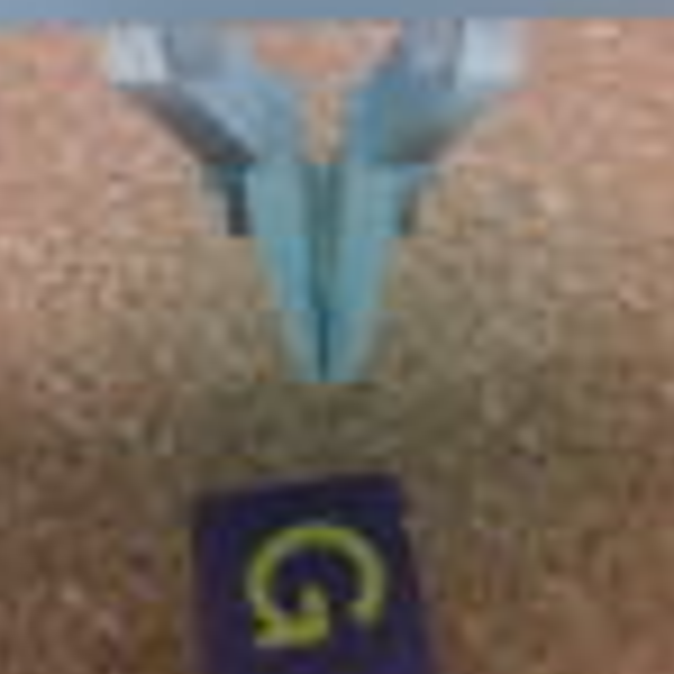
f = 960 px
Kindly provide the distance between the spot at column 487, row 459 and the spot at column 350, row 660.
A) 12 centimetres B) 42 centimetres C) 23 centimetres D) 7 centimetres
D

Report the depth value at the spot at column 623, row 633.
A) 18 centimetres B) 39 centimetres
A

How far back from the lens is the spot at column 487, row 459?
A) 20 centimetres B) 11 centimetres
A

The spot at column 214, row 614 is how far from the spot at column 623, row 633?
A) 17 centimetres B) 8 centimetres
B

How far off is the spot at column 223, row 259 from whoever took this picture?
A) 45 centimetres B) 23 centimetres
B

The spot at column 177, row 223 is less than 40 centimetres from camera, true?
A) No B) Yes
B

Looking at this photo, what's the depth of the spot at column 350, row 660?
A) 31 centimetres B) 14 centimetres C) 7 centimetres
B

